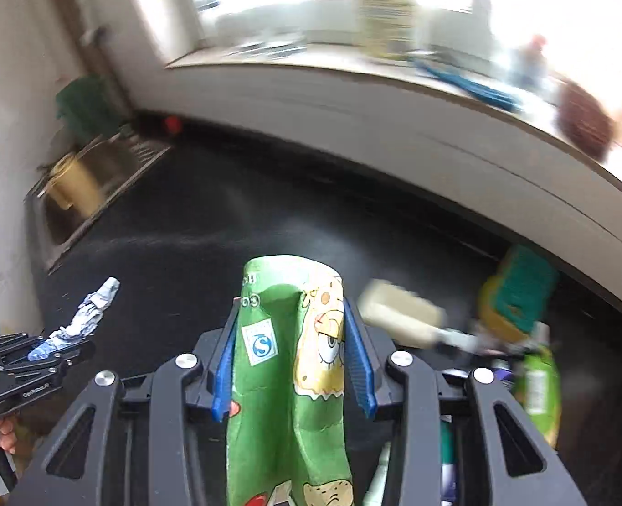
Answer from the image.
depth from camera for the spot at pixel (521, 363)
Roughly 26.3cm
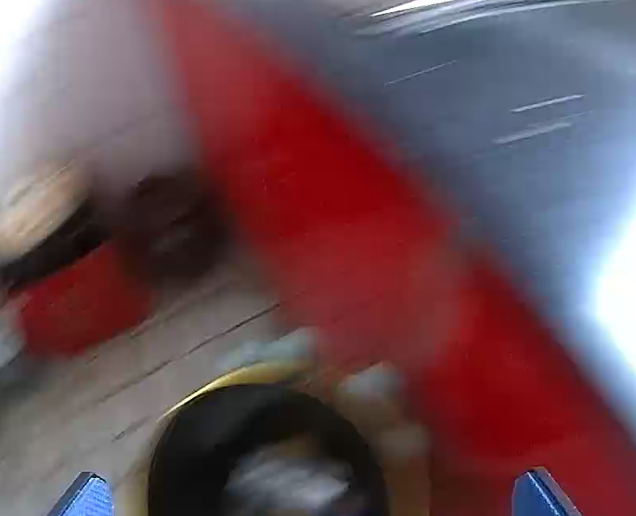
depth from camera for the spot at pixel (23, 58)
Roughly 78.0cm
